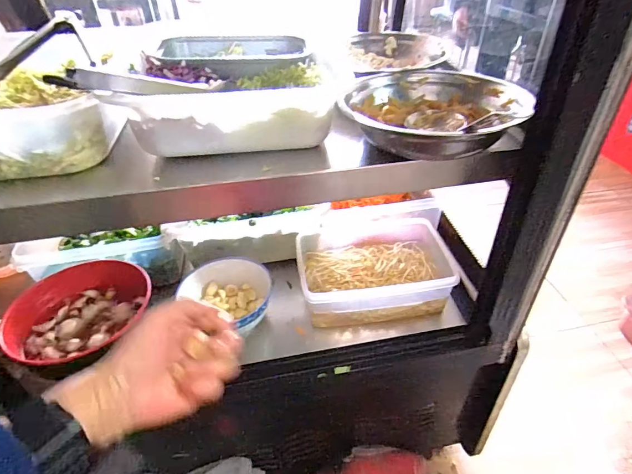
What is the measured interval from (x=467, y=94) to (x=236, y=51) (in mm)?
349

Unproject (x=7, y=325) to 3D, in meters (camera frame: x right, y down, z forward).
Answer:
(-0.371, 0.107, 0.512)

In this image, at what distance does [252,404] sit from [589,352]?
93.3cm

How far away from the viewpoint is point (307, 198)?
1.772 ft

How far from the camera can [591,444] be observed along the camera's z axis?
1.027 meters

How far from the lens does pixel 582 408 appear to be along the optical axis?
1.058 m

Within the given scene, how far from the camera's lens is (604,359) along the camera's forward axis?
1.004m

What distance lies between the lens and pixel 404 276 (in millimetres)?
611

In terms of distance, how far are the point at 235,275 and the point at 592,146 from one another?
47.4 cm

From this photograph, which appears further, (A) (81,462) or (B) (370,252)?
(B) (370,252)

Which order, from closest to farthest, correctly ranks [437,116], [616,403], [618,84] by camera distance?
[618,84] → [437,116] → [616,403]

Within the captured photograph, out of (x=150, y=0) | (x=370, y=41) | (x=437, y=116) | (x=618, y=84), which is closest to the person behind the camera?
(x=618, y=84)

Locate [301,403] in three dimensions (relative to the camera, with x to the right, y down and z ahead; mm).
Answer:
(-23, 283, 686)

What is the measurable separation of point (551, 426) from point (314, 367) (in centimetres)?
89.8

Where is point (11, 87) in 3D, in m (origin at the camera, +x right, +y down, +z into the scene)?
(-0.371, -0.184, 0.518)

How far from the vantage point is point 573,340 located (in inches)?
43.37

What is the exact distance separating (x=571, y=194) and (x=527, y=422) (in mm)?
1121

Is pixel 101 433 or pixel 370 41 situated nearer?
pixel 101 433

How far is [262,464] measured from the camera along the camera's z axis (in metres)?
0.660

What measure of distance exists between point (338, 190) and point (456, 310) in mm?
260

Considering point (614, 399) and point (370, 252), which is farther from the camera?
point (614, 399)

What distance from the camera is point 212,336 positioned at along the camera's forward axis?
1.204ft

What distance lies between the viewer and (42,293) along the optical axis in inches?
21.94
